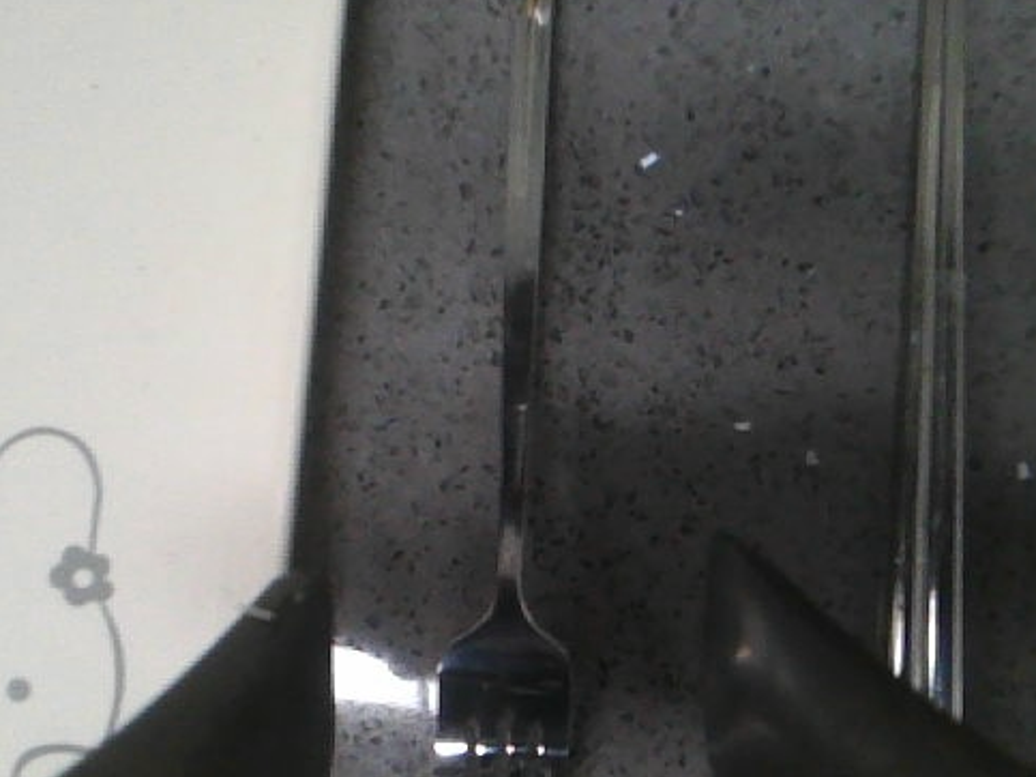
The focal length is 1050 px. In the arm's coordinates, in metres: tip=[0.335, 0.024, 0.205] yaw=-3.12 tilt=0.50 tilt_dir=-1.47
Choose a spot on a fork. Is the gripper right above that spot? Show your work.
Fork: pixel (502, 726)
Spot straight below the gripper: (548, 588)
Gap right in the image ≈ -0.010 m
Gap up in the image ≈ -0.024 m
Image right, in the arm's axes = (cos(yaw), sin(yaw)) = (cos(-3.12), sin(-3.12)) = (-1.000, -0.022)
Image up, in the arm's axes = (-sin(yaw), cos(yaw)) = (0.022, -1.000)
Move = gap right × image right + gap up × image up = -0.010 × (-1.000, -0.022) + (-0.024) × (0.022, -1.000) = (0.009, 0.024) m
Target = tip + move = (0.335, 0.024) + (0.009, 0.024) = (0.344, 0.048) m
Distance to move = √(0.009² + 0.024²) = 0.026 m
Lined up (within 0.02 m)? 0.026 ≥ 0.02, so no
